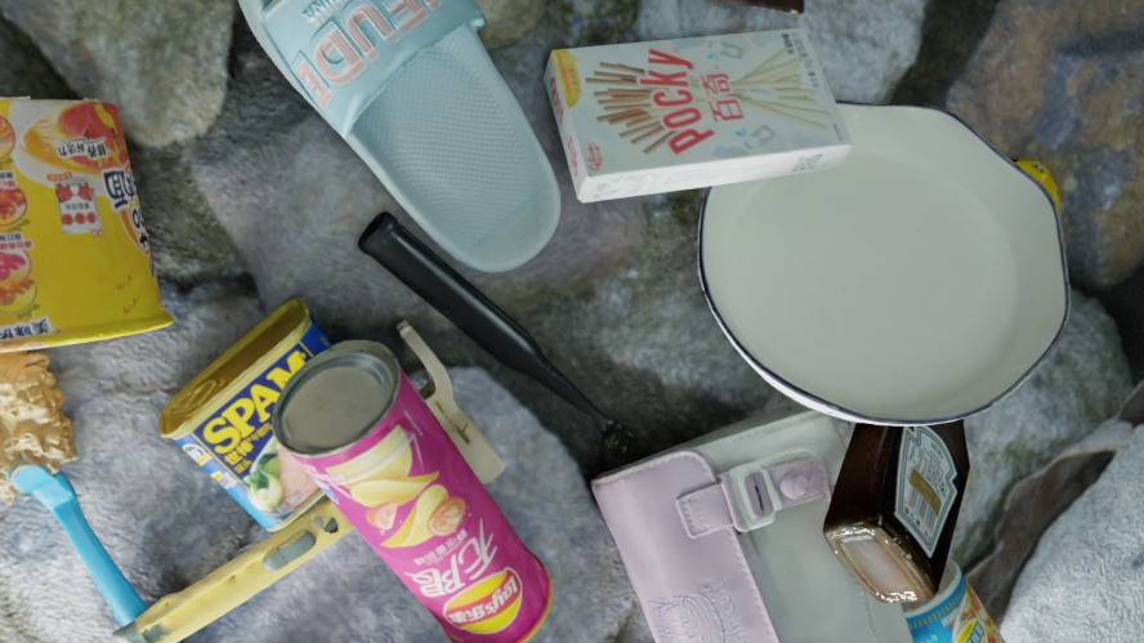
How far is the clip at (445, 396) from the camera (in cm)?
67.7
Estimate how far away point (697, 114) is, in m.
0.646
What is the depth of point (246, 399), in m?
0.620
